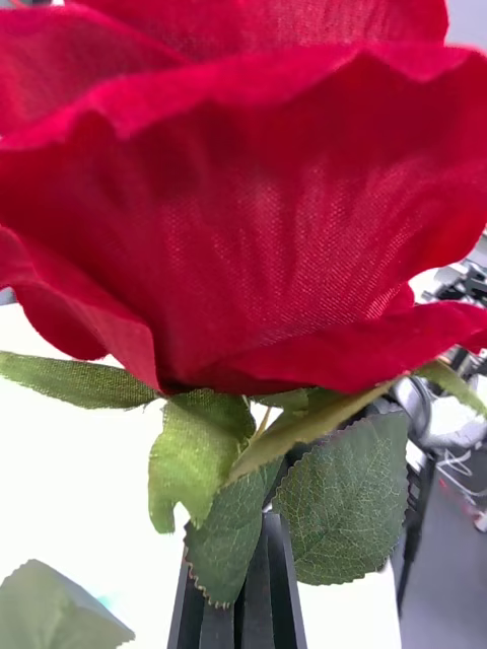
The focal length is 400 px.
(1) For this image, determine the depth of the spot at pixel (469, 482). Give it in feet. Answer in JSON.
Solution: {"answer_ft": 9.4}
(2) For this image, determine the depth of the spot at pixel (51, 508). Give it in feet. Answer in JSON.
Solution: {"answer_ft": 1.3}
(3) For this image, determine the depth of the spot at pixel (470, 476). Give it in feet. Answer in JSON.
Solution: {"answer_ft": 9.6}
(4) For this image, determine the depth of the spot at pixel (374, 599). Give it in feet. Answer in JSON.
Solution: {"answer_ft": 1.6}
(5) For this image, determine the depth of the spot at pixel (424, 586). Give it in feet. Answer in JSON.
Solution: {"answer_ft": 5.7}
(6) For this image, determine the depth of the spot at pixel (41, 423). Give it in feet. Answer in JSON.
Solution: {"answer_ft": 1.6}
